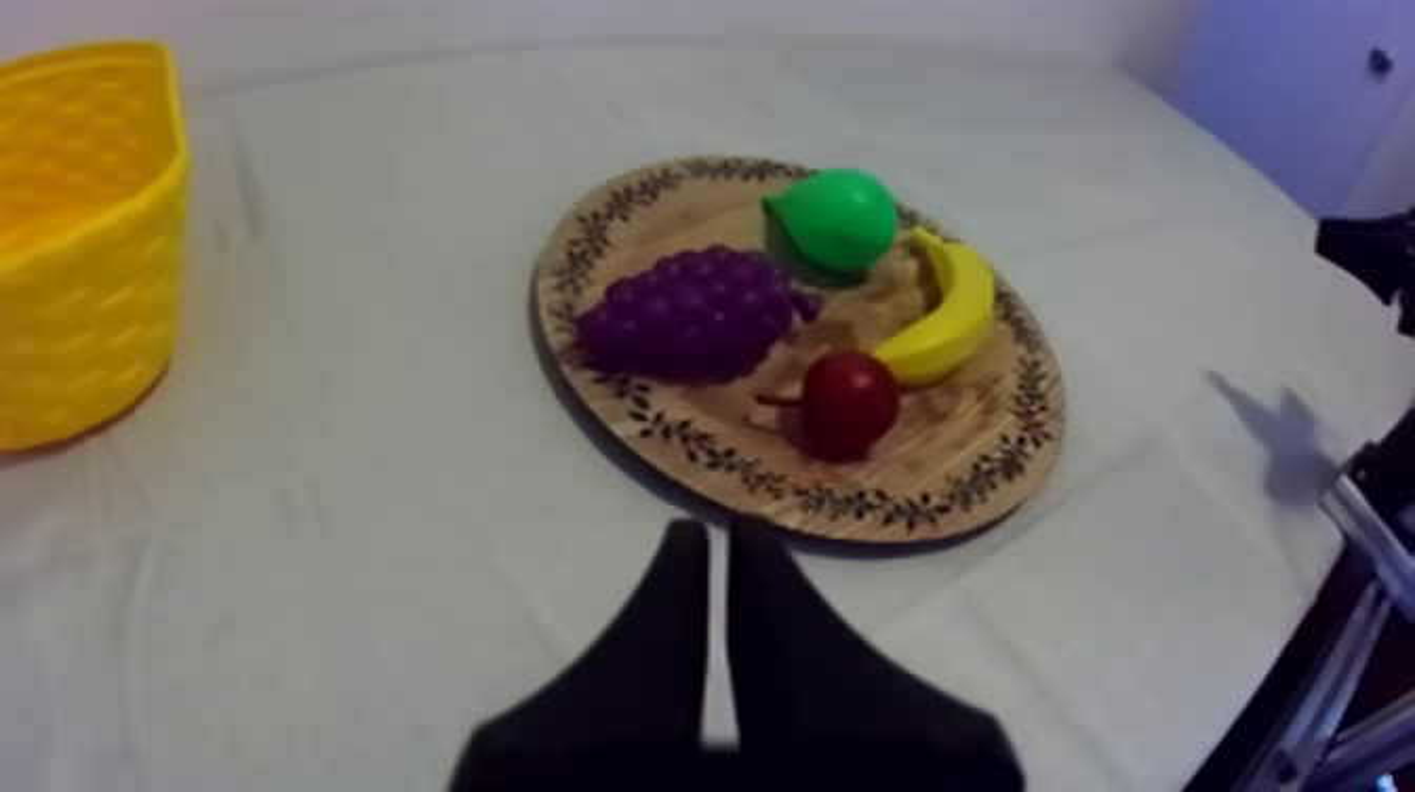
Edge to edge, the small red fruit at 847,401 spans 4.9 cm.
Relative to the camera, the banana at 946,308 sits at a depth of 46.9 cm.
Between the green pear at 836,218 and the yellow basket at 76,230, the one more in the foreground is the yellow basket.
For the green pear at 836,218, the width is 7.3 cm.
